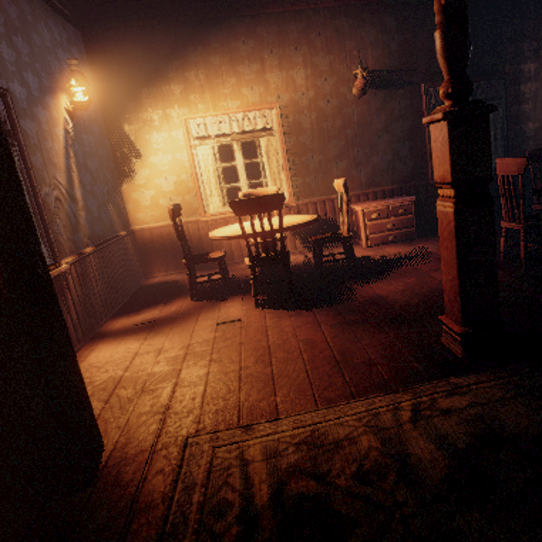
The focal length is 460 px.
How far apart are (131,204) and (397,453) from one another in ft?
21.5

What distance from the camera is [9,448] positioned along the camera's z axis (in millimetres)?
2620

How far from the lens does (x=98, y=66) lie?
7.31 meters

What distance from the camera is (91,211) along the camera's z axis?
6.14 metres

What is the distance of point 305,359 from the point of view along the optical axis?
3.54 meters

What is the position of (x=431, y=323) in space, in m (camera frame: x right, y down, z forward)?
(1.39, 0.46, 3.73)

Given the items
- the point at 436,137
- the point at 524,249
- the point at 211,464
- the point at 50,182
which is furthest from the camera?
the point at 50,182

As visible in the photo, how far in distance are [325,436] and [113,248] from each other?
4.90 meters

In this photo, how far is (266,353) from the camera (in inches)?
150

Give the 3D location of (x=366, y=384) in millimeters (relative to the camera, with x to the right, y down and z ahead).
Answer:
(645, 761, 2942)

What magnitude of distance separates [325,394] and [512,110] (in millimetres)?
7147

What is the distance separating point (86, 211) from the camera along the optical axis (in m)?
5.94

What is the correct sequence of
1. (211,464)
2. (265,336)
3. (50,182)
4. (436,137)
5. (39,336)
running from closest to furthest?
(211,464) < (39,336) < (436,137) < (265,336) < (50,182)

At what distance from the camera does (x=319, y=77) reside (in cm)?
744

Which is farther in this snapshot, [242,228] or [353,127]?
[353,127]

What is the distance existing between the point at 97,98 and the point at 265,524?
705cm

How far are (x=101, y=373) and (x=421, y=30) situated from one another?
7016 millimetres

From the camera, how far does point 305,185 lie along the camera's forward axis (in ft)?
25.5

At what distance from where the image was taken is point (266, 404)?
2.96 meters

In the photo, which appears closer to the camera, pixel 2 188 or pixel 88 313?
pixel 2 188

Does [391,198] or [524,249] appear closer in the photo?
[524,249]

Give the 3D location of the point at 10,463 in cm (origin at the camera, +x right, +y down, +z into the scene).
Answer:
(-137, 104, 263)

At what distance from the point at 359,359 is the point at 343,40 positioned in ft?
19.5
